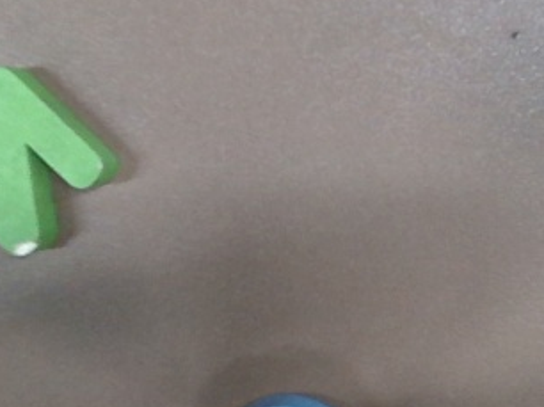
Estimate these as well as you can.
Along the viewing direction, how far away is the point at (x=425, y=61), in inches? Roughly is fine. Reply in plain English.
=> The estimated depth of the point at (x=425, y=61) from the camera is 6 inches.
Along the viewing direction, how far away is the point at (x=95, y=365), in inches? Roughly is fine. Reply in plain English.
=> The estimated depth of the point at (x=95, y=365) from the camera is 6 inches.
Along the viewing direction, how far away is the point at (x=297, y=383), in inches? Roughly is fine. Reply in plain English.
=> The estimated depth of the point at (x=297, y=383) from the camera is 6 inches.
